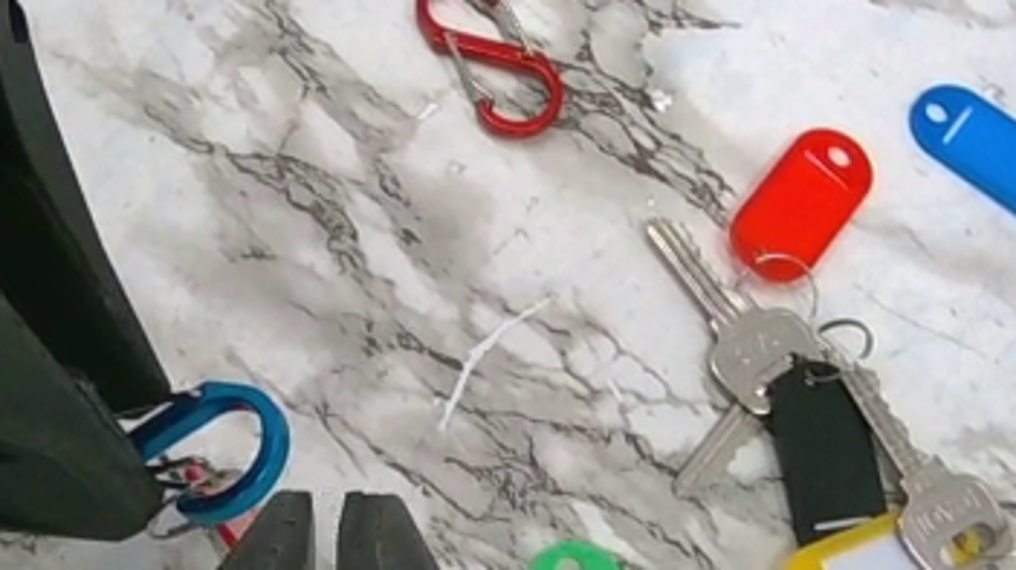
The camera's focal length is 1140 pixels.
> From the camera, which is not to the right of the other, the red clip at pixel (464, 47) or the red-tagged key at pixel (803, 201)?
the red clip
> The arm sets a ruler down so it separates the red-tagged key at pixel (803, 201) from the red clip. Which side of the ruler is the red clip on in the image, left or right?
left
> Which is safer from a crop that removes the top part of the photo, the red-tagged key at pixel (803, 201) or the red clip?
the red-tagged key
